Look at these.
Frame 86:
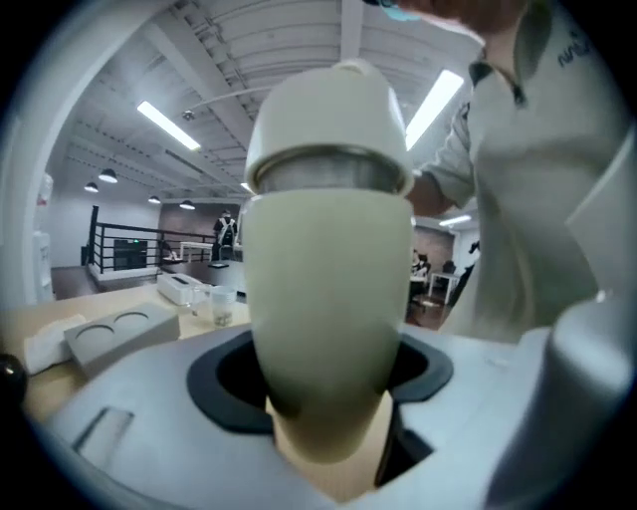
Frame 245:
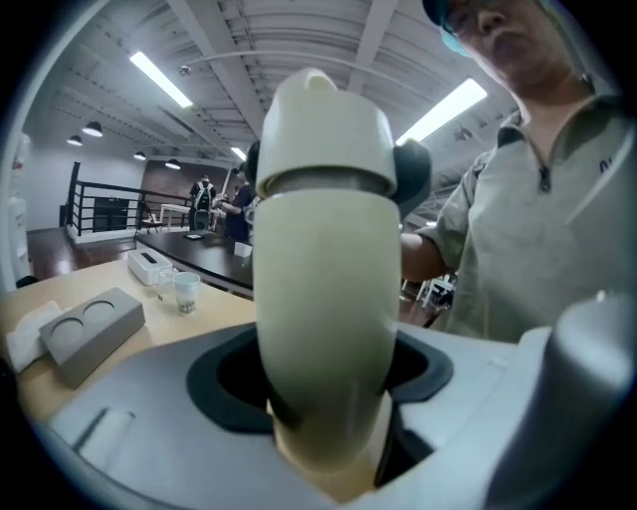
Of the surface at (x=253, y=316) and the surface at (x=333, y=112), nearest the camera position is the surface at (x=333, y=112).
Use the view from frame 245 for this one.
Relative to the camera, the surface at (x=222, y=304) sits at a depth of 0.434 m.
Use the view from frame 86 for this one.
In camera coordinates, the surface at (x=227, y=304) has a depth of 0.350 m.
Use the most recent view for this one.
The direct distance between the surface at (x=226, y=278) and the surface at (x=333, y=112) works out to 0.723 m.
